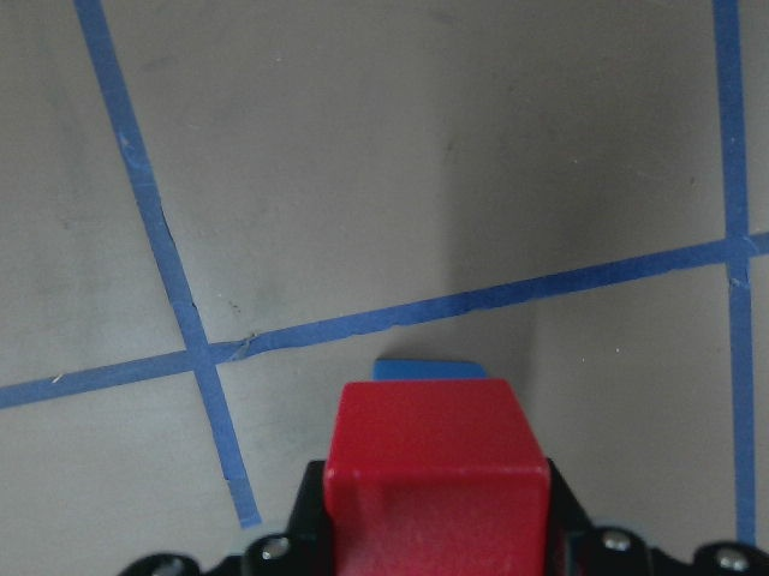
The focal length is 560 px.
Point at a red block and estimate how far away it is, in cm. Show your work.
Pixel: (436, 489)
Opposite edges: (325, 477), (548, 477)
Size in pixels = 548 - 325 = 223 px
True size ~ 4.9 cm
Distance from the camera = focal length * true size / size in pixels = 560 * 4.9 / 223 = 12.3 cm
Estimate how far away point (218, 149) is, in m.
0.222
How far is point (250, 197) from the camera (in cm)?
22.7
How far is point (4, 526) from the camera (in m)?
0.266
